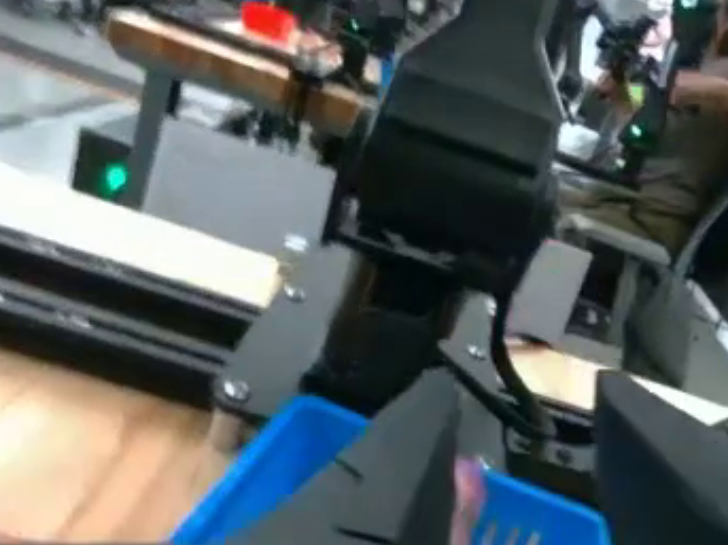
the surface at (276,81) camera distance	129.9 cm
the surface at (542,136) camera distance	25.5 cm
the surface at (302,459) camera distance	23.3 cm
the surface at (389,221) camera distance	26.7 cm
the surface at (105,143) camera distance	181.8 cm
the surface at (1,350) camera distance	31.0 cm
